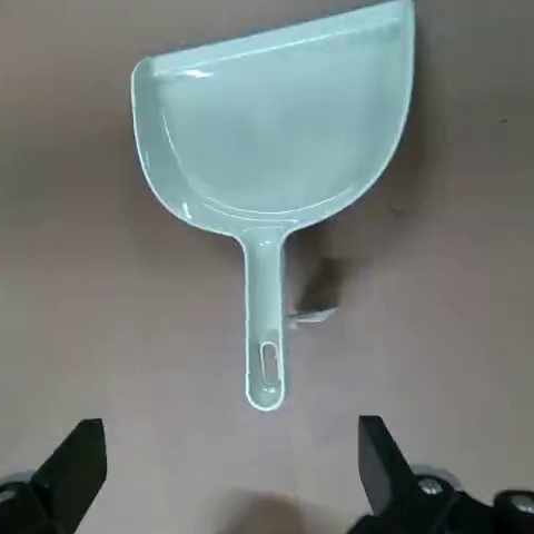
the dustpan near x=266, y=130 in-plane gripper correction:
right by 0.013 meters, then up by 0.147 meters
the dustpan near x=266, y=130 forward distance from tips along the gripper's axis:
0.229 meters
